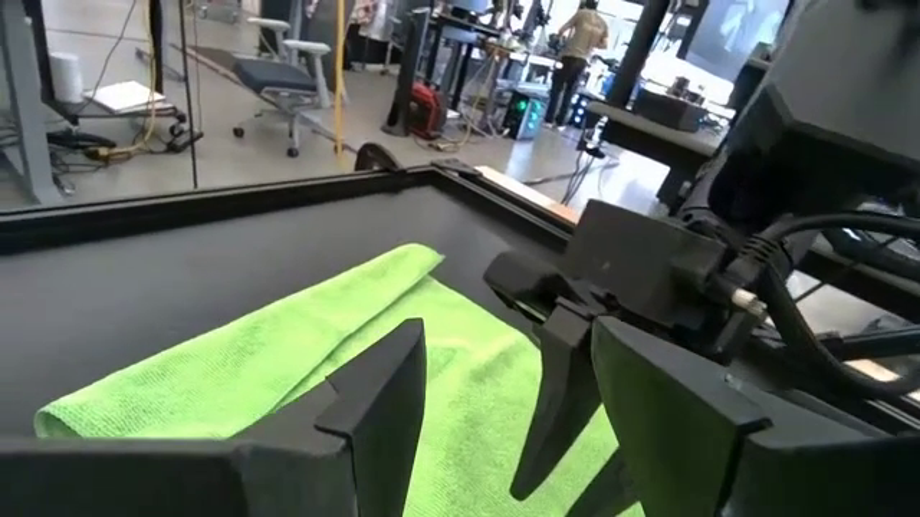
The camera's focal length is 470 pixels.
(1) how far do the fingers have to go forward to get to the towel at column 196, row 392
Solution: About 124 millimetres, forward only.
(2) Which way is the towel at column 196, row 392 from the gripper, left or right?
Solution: left
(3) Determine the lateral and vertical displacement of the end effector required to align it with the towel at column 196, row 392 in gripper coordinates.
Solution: The gripper should go 162 millimetres left and 104 millimetres down.
